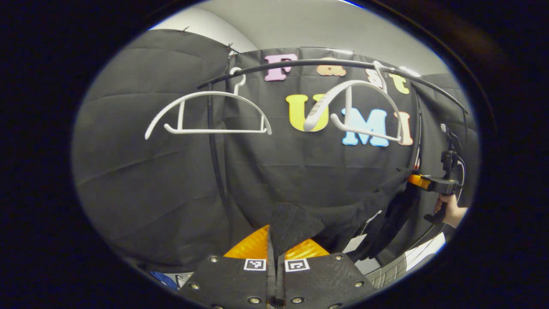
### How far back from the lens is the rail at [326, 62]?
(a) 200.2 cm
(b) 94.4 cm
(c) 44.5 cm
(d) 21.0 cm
(d)

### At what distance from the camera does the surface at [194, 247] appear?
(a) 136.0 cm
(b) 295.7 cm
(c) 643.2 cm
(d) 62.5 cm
(d)

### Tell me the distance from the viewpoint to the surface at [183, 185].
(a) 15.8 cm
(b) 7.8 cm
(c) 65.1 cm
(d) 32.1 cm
(c)

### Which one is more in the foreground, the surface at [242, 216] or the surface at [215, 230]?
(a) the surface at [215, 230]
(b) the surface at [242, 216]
(a)

